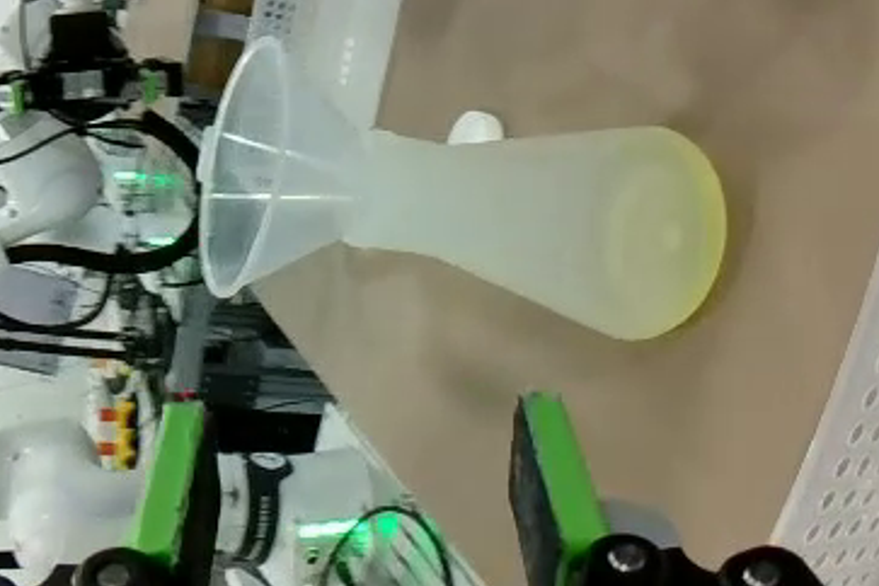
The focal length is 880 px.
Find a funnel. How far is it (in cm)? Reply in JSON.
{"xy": [601, 226], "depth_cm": 35.0}
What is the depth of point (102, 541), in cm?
78.2
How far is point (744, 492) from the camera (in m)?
0.339
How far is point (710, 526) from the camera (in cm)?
35.4
